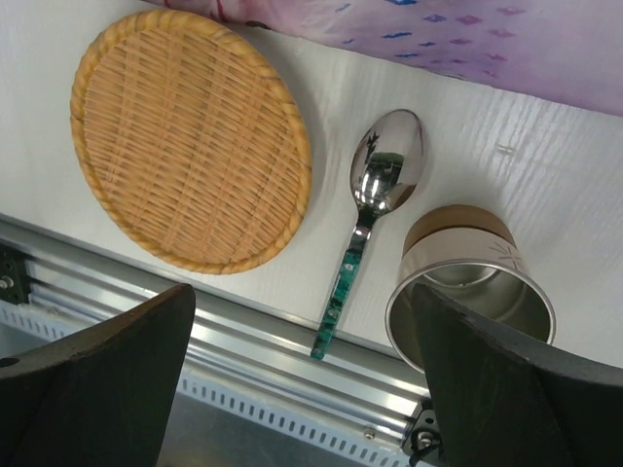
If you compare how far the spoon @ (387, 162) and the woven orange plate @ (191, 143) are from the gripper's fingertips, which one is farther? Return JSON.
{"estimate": "woven orange plate"}
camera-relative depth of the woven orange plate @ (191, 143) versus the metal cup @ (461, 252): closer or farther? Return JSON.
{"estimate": "farther"}
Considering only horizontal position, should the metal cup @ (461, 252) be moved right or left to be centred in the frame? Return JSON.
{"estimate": "left"}
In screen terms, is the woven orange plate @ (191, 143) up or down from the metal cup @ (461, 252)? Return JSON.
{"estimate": "up"}
